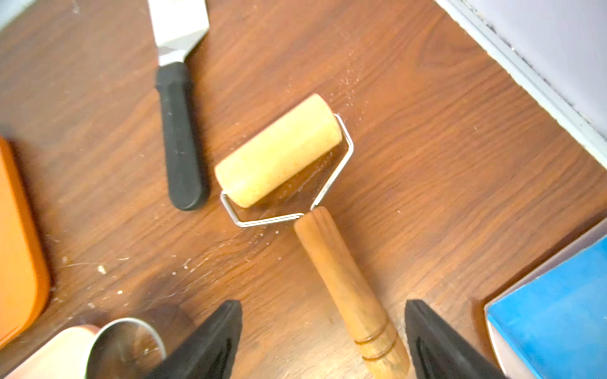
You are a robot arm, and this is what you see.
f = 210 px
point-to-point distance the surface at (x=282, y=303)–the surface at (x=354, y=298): 0.07 meters
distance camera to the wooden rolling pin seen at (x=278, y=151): 0.16 meters
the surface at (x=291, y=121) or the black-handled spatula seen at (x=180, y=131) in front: the surface at (x=291, y=121)
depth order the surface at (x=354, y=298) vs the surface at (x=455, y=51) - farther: the surface at (x=455, y=51)
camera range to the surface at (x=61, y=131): 0.24 meters
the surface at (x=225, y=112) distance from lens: 0.21 meters
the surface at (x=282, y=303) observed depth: 0.18 meters
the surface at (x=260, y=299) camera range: 0.18 meters
